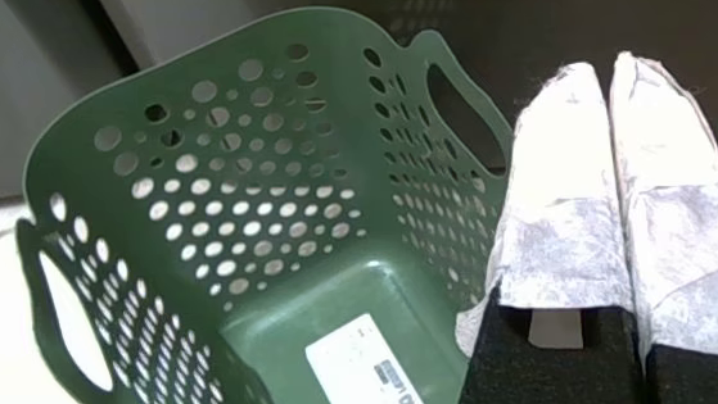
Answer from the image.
Between pixel (x=563, y=37) and pixel (x=212, y=330), the one that lies farther from the camera is pixel (x=212, y=330).
From the viewpoint of this photo, the basket at (x=227, y=196) is 74.6 cm away.
Between pixel (x=393, y=99) and pixel (x=258, y=249), the one more in the foreground is pixel (x=393, y=99).
